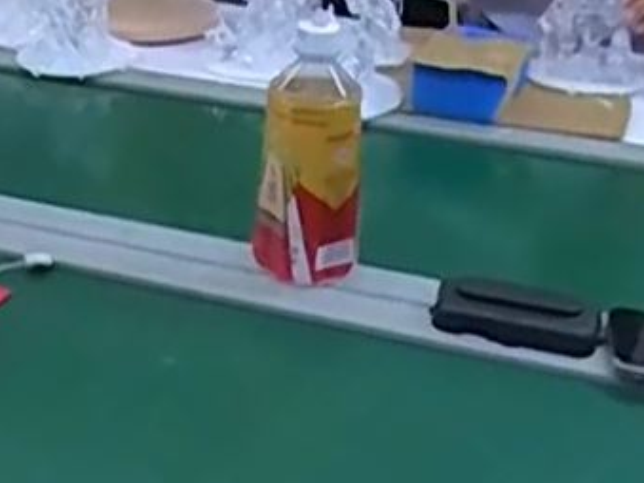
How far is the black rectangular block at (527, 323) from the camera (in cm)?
78.1
